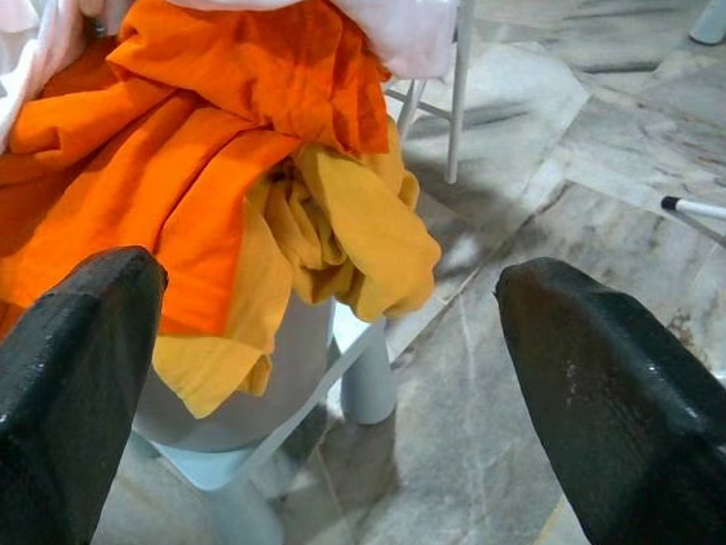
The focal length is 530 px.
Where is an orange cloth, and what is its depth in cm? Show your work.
Pixel: (141, 149)
Edge pixels: (13, 128), (225, 317)
Size in the image = √((225 − 13)² + (317 − 128)²) = 284 px
Real size ≈ 12.8 cm
Depth = focal length × real size / size in the image = 530 × 12.8 / 284 = 23.9 cm
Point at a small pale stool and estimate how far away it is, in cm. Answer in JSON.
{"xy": [251, 532], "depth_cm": 63.1}
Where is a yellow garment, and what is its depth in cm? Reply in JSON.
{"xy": [333, 226], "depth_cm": 25.8}
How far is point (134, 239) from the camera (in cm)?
23.3
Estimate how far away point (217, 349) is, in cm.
23.7
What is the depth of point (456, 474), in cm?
76.9
